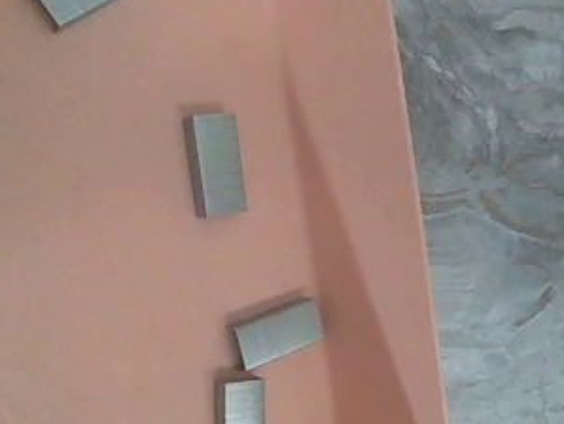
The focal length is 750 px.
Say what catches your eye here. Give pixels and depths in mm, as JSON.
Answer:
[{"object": "orange tray", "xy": [48, 309], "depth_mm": 182}]

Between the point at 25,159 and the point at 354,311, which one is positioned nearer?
the point at 25,159

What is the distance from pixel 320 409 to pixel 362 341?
1.04 inches

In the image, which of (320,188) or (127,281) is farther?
(320,188)

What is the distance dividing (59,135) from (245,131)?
0.05 metres

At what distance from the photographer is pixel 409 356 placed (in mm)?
197

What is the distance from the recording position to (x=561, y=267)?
10.91 inches

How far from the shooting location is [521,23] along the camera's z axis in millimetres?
270

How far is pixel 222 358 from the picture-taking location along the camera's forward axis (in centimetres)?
20.4

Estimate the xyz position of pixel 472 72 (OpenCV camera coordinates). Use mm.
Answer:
(66, -48, 257)

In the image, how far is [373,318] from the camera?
0.673 feet

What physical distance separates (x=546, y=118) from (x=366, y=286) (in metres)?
0.12

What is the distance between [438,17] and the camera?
25.0 cm

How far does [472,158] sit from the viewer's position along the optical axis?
25.6 cm

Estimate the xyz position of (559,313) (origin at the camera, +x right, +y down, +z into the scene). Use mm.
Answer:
(106, 39, 276)

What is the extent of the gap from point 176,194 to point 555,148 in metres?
0.15

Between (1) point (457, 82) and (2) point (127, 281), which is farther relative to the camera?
(1) point (457, 82)

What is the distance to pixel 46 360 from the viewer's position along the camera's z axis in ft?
0.60
